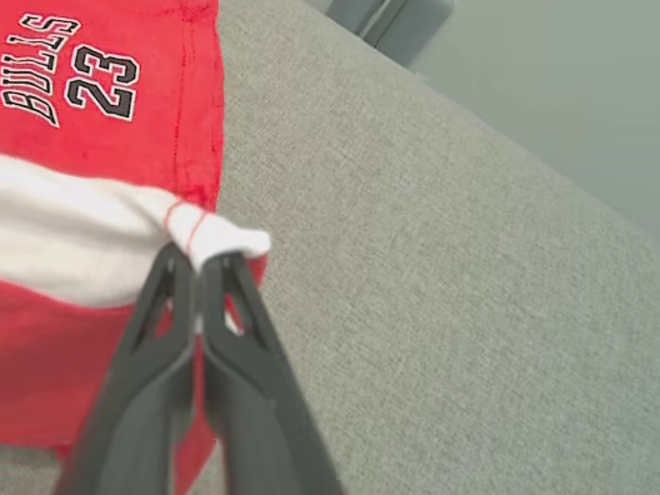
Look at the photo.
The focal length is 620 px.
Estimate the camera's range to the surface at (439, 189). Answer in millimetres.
About 353 millimetres.

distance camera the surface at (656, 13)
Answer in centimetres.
That's 59.6 centimetres.

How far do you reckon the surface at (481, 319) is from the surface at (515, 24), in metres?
It's about 0.427 metres.

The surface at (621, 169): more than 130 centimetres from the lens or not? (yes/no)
no

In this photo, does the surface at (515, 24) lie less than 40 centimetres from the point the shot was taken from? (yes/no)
no

